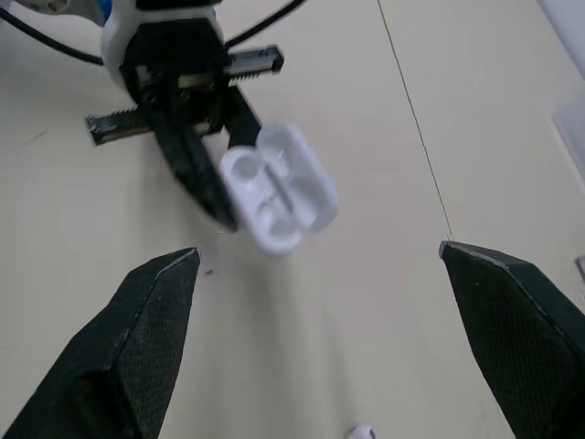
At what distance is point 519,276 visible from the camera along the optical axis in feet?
0.230

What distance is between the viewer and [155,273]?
2.96 inches

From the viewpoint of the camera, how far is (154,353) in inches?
2.73

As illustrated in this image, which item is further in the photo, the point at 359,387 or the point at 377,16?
the point at 377,16

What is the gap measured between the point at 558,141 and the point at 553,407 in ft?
1.822

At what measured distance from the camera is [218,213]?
0.533ft

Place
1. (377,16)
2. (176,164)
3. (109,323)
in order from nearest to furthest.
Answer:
(109,323)
(176,164)
(377,16)

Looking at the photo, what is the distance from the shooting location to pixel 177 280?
85 mm

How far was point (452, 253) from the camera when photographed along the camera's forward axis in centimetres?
9.6

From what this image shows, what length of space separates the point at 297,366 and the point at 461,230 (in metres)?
0.213

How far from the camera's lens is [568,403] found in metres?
0.058

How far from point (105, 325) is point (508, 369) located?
0.078 meters

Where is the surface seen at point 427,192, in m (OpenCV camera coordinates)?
(0.134, -0.030, 0.356)

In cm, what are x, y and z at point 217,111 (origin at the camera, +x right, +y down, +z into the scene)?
(-4.3, -6.2, 19.9)

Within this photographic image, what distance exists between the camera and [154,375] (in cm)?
6.9

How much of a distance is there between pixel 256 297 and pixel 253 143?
0.370 ft

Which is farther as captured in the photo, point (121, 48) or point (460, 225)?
point (460, 225)

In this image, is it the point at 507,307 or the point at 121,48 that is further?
the point at 121,48

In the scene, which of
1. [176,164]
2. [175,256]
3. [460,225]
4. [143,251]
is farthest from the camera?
[460,225]

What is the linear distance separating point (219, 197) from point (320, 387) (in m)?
0.154

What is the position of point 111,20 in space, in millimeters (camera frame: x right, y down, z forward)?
(-85, -94, 164)

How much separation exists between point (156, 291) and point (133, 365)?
0.049 ft

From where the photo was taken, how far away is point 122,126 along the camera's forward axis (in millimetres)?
172
